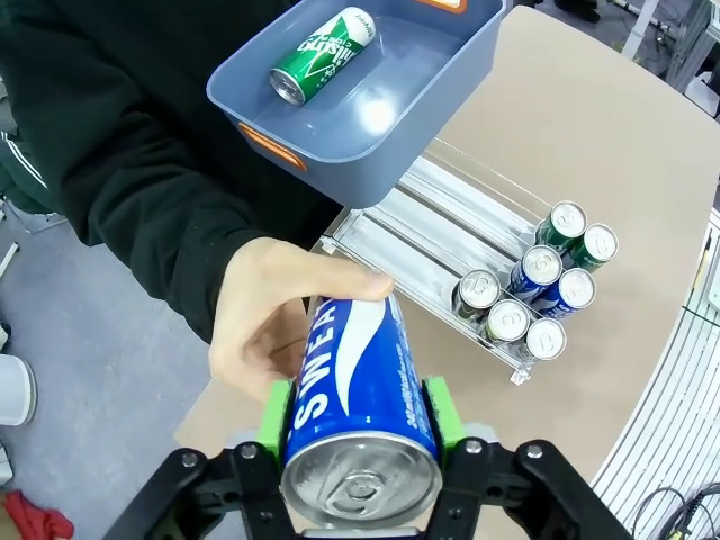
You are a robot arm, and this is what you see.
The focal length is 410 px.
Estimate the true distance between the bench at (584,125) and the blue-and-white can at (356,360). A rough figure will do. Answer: about 75cm
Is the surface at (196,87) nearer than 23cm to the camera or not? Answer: no
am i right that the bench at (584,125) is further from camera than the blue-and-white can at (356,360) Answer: yes
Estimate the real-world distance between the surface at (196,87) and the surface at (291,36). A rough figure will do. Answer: about 14cm
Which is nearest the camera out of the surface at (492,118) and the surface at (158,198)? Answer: the surface at (158,198)
